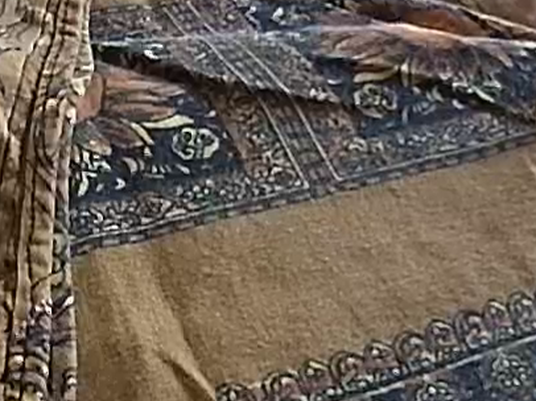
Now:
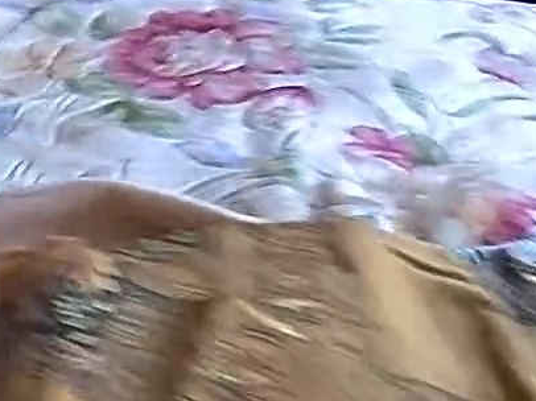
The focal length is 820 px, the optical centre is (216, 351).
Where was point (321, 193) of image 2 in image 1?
out of view
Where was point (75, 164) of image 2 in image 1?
out of view
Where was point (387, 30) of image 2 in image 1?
out of view
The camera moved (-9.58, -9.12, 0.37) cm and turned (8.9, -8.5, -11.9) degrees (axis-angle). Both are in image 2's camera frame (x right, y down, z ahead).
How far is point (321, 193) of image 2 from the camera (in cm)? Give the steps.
Same point in image 1: out of view, so can't triangulate
Depth ≈ 74.5 cm
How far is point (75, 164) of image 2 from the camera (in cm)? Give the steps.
Same point in image 1: out of view, so can't triangulate
Depth ≈ 80.9 cm
